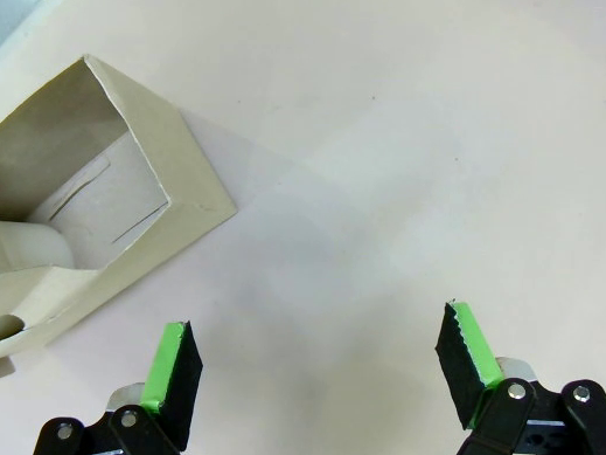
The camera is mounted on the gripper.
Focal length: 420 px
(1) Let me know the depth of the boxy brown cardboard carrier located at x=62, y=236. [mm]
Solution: 259 mm
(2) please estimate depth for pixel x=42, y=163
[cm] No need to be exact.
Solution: 22 cm
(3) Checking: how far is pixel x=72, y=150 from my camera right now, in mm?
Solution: 229 mm
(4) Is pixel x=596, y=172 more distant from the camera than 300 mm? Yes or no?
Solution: no
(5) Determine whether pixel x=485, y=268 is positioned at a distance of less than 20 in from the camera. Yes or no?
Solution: yes
